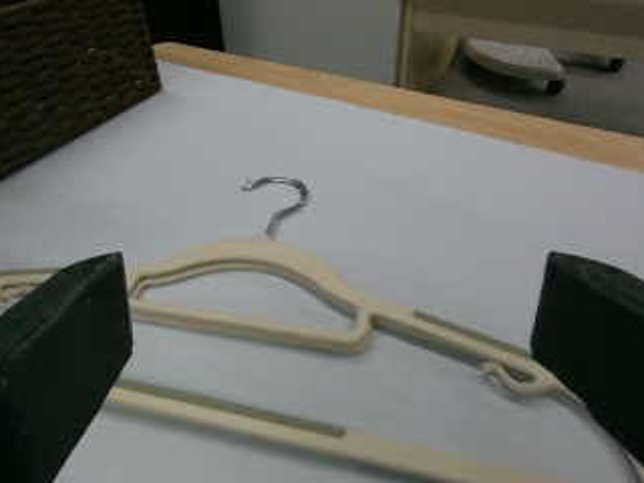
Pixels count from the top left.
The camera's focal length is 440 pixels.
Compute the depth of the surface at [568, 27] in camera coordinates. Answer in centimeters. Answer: 121.1 centimeters
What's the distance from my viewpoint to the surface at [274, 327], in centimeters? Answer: 25.0 centimeters
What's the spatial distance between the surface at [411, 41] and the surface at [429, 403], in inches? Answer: 56.8 inches
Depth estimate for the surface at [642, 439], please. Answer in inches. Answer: 2.9 inches
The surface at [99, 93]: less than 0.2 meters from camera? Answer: no
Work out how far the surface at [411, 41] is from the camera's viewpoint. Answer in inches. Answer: 56.7 inches
